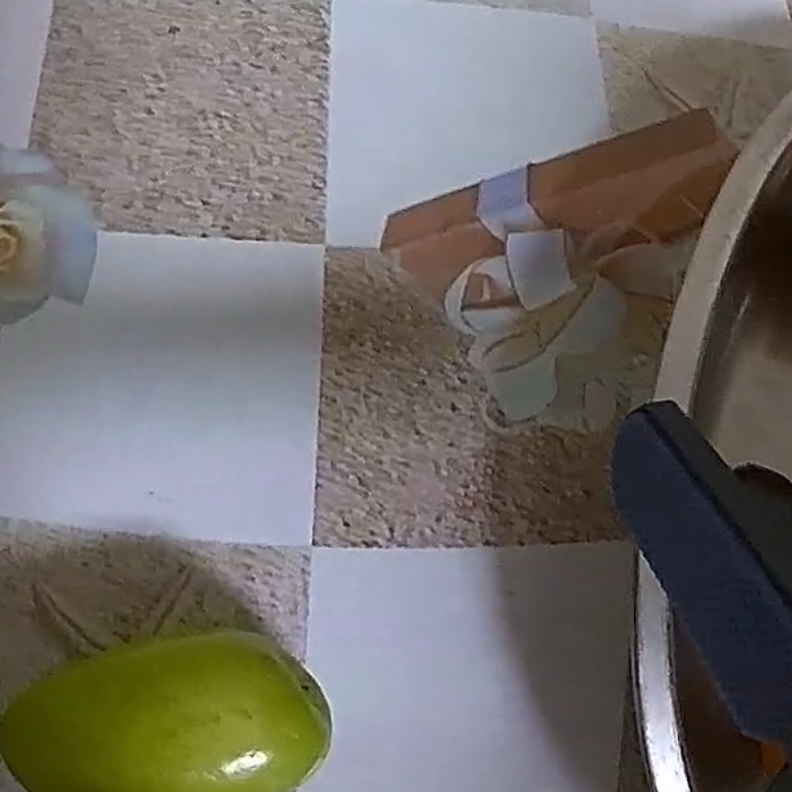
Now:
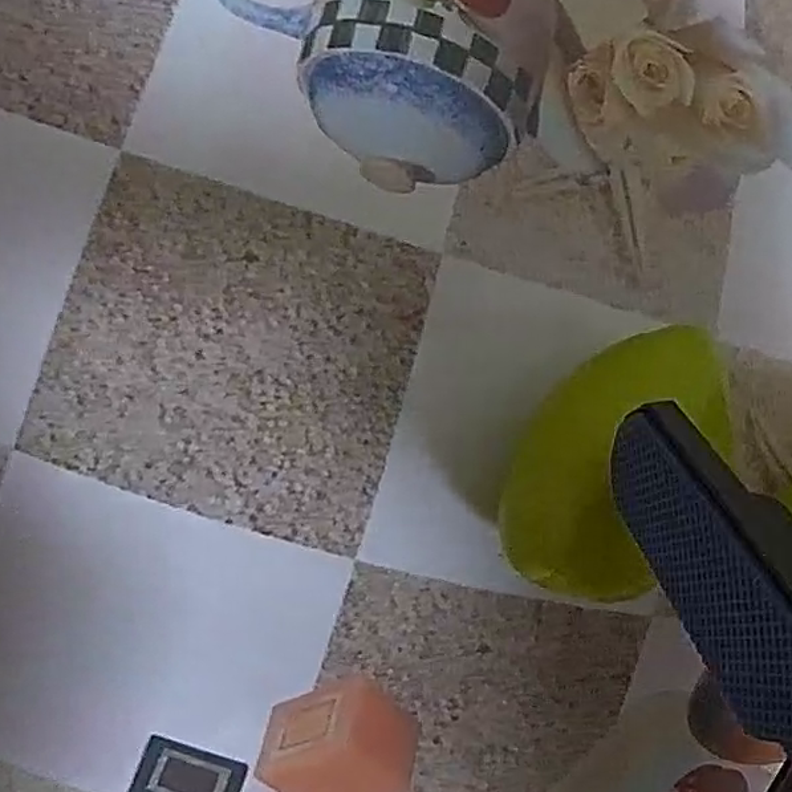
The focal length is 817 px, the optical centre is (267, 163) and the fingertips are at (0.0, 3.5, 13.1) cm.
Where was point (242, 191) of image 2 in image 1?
out of view
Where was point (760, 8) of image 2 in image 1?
[53, 112]
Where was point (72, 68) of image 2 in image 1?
out of view
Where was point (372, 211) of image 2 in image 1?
out of view
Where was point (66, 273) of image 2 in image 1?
out of view
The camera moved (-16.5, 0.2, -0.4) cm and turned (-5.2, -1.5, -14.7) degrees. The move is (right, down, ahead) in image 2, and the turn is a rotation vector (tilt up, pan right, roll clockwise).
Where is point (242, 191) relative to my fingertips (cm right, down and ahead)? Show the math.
In image 1: out of view, so can't triangulate
Depth ≈ 15.8 cm
Right of the camera = (x − centre x) × depth / focal length = (242 − 267) × 15.8 / 817 = -0.5 cm
Down from the camera = (y − centre y) × depth / focal length = (191 − 163) × 15.8 / 817 = 0.5 cm
From the fingertips = (right, down, depth) − fingertips = (-0.5, 0.5, 15.8) − (0.0, 3.5, 13.1) = (-0.5, -3.0, 2.7) cm
If I closed now, would that point be between the fingertips? no
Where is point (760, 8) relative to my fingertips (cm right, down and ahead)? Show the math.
In image 1: (53, 112)
Lens distortion: too large to triangulate
Depth ≈ 18.2 cm
Right of the camera ≈ 12.8 cm
Down from the camera ≈ -4.0 cm
From the fingertips = (right, down, depth) − fingertips = (12.8, -4.0, 18.2) − (0.0, 3.5, 13.1) = (12.8, -7.5, 5.1) cm
If I closed now, would that point be between the fingertips? no
